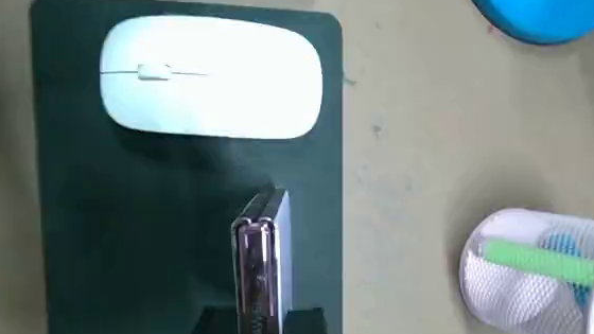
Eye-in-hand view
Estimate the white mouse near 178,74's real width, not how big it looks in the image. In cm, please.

5.8 centimeters.

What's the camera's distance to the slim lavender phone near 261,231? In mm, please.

120 millimeters.

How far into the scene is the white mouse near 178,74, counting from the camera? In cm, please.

20.4 centimeters.

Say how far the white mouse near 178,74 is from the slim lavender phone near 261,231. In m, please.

0.121 meters.

